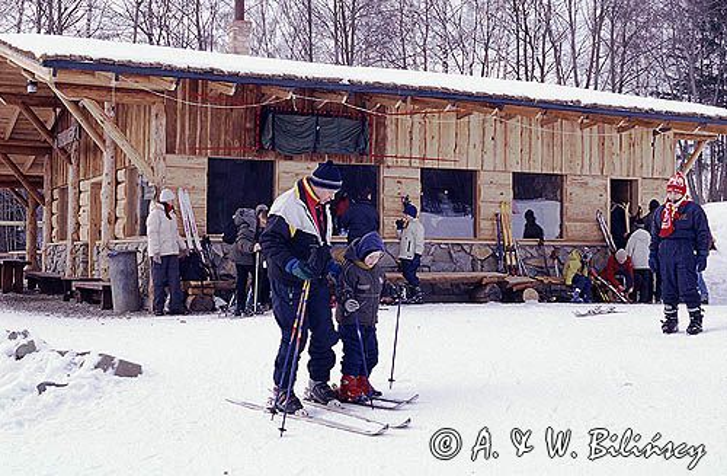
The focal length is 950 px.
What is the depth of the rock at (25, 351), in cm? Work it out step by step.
Endpoints: (13, 355), (36, 343)
Real span ~ 19.7 cm
Span in pixels = sqrt((36 - 13)**2 + (355 - 343)**2) = 26 px
Distance from the camera = focal length * real span / span in pixels = 950 * 19.7 / 26 = 719.8 cm
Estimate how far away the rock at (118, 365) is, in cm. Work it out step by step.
Endpoints: (97, 360), (141, 374)
Real span ~ 35.9 cm
Span in pixels = sqrt((141 - 97)**2 + (374 - 360)**2) = 46 px
Distance from the camera = focal length * real span / span in pixels = 950 * 35.9 / 46 = 741.4 cm
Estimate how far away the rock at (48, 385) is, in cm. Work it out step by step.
Endpoints: (37, 392), (67, 383)
Real span ~ 22.1 cm
Span in pixels = sqrt((67 - 37)**2 + (392 - 383)**2) = 31 px
Distance from the camera = focal length * real span / span in pixels = 950 * 22.1 / 31 = 677.3 cm
